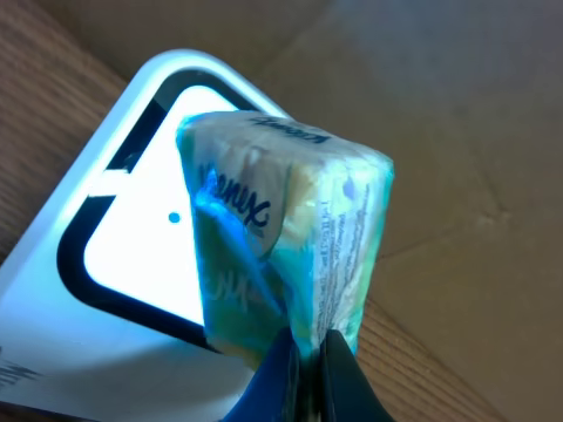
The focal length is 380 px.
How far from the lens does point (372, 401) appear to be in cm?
5.9

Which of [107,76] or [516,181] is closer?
[516,181]

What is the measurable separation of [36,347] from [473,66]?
192mm

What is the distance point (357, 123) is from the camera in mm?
201

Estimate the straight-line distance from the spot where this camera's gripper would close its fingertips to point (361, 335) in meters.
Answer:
0.19

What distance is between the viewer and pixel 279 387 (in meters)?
0.07

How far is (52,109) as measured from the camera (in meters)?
0.19

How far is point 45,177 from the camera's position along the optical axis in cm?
17.5

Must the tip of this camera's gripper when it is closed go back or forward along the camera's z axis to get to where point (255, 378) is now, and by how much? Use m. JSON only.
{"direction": "back", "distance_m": 0.026}

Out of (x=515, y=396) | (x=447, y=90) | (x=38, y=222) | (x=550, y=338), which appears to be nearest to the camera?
(x=38, y=222)

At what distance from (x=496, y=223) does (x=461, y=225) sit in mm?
20

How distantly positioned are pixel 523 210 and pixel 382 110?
0.10 metres

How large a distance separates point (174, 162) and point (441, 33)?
0.405 feet

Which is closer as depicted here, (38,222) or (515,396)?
(38,222)

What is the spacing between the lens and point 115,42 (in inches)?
8.66

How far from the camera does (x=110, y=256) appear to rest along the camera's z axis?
4.51 inches

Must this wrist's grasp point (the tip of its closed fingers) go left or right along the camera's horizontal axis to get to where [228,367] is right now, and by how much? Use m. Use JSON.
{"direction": "left", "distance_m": 0.026}

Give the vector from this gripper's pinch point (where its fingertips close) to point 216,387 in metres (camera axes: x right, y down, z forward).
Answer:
(-0.031, 0.028, 0.042)

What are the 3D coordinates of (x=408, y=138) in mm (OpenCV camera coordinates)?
(68, -38, 197)

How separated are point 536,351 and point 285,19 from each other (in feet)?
0.98

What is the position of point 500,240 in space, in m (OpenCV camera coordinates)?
(0.134, 0.018, 0.221)

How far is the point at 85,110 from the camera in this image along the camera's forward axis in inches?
7.78

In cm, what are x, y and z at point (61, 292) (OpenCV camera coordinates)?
(-5.9, 2.2, 10.8)

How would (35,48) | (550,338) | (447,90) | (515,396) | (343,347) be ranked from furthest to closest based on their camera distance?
1. (515,396)
2. (550,338)
3. (35,48)
4. (447,90)
5. (343,347)

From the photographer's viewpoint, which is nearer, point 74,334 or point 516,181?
point 74,334

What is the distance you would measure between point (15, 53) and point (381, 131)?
0.590ft

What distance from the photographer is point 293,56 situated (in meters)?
0.19
